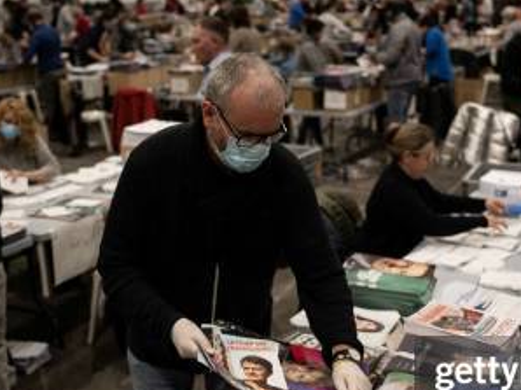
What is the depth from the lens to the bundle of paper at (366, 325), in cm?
244.2
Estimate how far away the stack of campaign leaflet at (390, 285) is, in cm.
274.0
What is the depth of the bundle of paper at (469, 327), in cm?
227.5
